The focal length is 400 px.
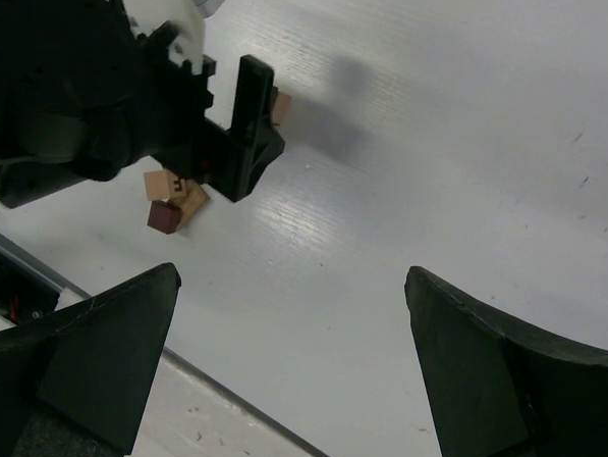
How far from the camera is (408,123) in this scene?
1.195 ft

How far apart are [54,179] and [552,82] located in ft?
1.195

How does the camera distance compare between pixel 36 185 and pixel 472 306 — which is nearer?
pixel 472 306

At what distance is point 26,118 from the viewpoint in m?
0.150

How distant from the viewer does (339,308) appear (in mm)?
415

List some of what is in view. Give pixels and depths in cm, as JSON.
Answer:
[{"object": "loose blocks", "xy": [172, 200], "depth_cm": 43.7}]

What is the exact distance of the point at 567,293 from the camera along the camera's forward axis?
1.124 ft

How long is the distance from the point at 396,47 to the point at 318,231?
187 millimetres

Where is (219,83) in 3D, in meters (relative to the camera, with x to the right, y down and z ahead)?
(-0.089, -0.153, 0.420)

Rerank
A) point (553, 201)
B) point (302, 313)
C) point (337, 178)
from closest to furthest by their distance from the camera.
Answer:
1. point (553, 201)
2. point (337, 178)
3. point (302, 313)

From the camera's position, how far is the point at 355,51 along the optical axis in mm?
369

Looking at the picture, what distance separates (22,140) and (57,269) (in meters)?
0.453

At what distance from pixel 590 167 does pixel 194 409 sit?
19.35 inches

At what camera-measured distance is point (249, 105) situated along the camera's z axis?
0.828ft

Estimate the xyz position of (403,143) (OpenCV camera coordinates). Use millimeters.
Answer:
(92, -79, 368)

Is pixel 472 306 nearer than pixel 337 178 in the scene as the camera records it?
Yes

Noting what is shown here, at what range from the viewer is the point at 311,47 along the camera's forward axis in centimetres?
38.2

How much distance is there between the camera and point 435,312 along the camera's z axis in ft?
0.378
